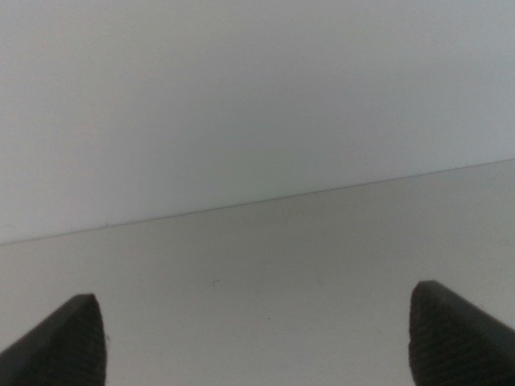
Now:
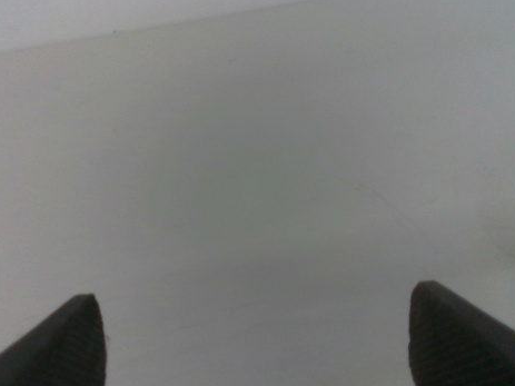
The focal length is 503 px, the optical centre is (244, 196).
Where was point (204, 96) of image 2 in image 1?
[191, 333]
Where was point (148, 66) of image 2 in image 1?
[139, 280]
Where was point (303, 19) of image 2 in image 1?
[281, 223]
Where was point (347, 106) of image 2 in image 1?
[319, 362]
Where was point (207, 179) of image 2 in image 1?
out of view
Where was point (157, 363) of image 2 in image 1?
out of view
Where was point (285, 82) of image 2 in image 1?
[264, 320]
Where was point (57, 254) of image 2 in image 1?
out of view
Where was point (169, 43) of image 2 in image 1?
[158, 246]
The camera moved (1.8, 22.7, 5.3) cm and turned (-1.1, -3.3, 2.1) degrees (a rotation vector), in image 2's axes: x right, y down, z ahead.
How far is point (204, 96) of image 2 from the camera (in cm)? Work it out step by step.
In image 1: (191, 333)
Lens distortion: small
Corrected for the turn = (191, 333) rotated by (1.1, 3.3, -2.1) degrees = (225, 323)
Shift in y = 323 − 96 = 227 px
Pixels from centre = 323 − 196 = 127 px
Depth = (focal length × move down − pixels from centre × move ahead) / shift = (503 × 22.7 − 127 × 5.3) / 227 = (11418.1 − 673.1) / 227 = 10745 / 227 = 47.3 cm
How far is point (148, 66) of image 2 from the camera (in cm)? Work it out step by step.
In image 1: (139, 280)
Lens distortion: small
Corrected for the turn = (139, 280) rotated by (1.1, 3.3, -2.1) degrees = (172, 273)
Shift in y = 273 − 66 = 207 px
Pixels from centre = 273 − 196 = 77 px
Depth = (focal length × move down − pixels from centre × move ahead) / shift = (503 × 22.7 − 77 × 5.3) / 207 = (11418.1 − 408.1) / 207 = 11010 / 207 = 53.2 cm
